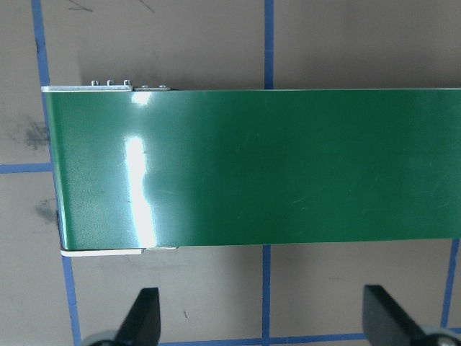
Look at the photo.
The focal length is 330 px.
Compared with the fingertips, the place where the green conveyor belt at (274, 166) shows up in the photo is higher.
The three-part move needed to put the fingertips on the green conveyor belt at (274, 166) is 1.1 inches right, 1.9 inches up and 6.5 inches forward.
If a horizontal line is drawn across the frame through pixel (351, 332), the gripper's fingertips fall above it.
